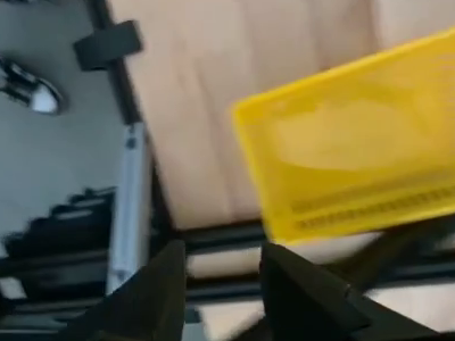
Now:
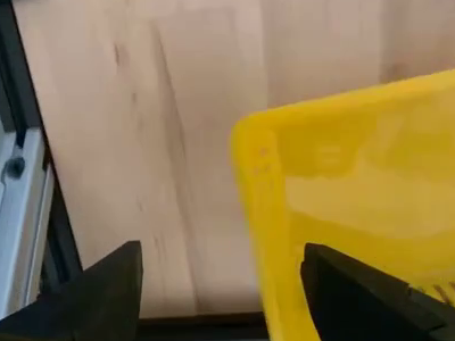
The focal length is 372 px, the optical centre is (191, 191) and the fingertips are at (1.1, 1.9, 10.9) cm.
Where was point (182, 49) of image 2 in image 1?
[213, 73]
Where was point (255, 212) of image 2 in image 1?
[252, 160]
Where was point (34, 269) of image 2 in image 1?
[148, 203]
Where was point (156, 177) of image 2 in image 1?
[205, 144]
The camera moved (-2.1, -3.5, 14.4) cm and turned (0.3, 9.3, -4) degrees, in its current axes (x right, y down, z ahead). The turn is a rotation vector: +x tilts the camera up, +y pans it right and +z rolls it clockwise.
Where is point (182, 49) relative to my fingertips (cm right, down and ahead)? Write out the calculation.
Same point in image 1: (213, 73)
Lens distortion: small, but the point shifts too little to triangulate reliably
Depth by eye ≈ 15.6 cm
Right of the camera = (x − centre x) × depth / focal length = (182 − 191) × 15.6 / 372 = -0.4 cm
Down from the camera = (y − centre y) × depth / focal length = (49 − 191) × 15.6 / 372 = -6.0 cm
From the fingertips = (right, down, depth) − fingertips = (-0.4, -6.0, 15.6) − (1.1, 1.9, 10.9) = (-1.5, -7.9, 4.7) cm
Would the fingertips close on that exact spot? no
